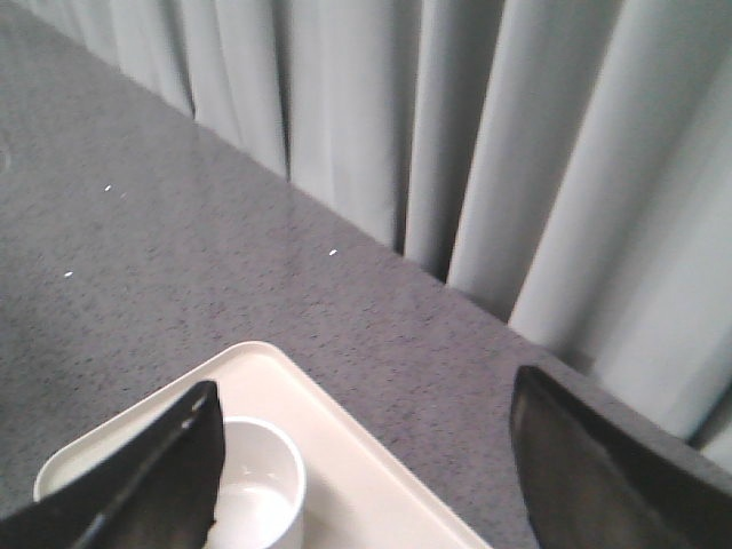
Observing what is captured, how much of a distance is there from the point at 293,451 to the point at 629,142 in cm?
33.3

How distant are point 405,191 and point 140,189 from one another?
0.346m

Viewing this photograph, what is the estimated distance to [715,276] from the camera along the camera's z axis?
42.5 centimetres

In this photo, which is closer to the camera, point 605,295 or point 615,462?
point 615,462

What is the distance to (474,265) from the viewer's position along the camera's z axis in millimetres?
619

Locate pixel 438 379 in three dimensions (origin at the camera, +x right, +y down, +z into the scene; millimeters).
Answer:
(72, 112, 535)

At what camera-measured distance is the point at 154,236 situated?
66.5cm

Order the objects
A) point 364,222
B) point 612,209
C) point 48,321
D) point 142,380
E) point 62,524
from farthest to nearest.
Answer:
point 364,222, point 48,321, point 142,380, point 612,209, point 62,524

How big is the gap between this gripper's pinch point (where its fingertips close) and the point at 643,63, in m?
0.373

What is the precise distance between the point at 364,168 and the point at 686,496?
0.596m

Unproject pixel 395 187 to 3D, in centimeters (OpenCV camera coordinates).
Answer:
(3.8, -8.6, 64.9)

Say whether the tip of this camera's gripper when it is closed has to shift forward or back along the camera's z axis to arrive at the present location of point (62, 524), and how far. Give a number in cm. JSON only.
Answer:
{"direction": "back", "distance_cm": 5.0}

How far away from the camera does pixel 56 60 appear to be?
3.305 feet

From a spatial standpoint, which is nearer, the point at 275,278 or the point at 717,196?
the point at 717,196

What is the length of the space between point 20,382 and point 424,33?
0.473m

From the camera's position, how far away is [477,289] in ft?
2.101

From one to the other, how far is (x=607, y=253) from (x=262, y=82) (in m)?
0.453

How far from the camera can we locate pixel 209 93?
0.812 m

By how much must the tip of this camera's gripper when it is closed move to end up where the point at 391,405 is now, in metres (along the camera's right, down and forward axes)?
(0.023, 0.098, 0.392)

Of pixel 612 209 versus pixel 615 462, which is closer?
pixel 615 462

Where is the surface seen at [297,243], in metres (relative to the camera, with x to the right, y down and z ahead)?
(-0.078, -0.022, 0.676)

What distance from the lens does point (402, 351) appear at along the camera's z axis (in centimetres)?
55.8

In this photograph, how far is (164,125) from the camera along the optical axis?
862mm

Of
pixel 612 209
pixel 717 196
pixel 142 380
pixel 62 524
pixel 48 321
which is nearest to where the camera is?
pixel 62 524

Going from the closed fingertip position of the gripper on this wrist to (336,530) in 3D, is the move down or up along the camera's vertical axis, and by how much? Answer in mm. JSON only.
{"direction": "down", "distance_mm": 167}

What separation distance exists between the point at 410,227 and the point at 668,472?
1.909 ft

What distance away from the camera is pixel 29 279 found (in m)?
0.598
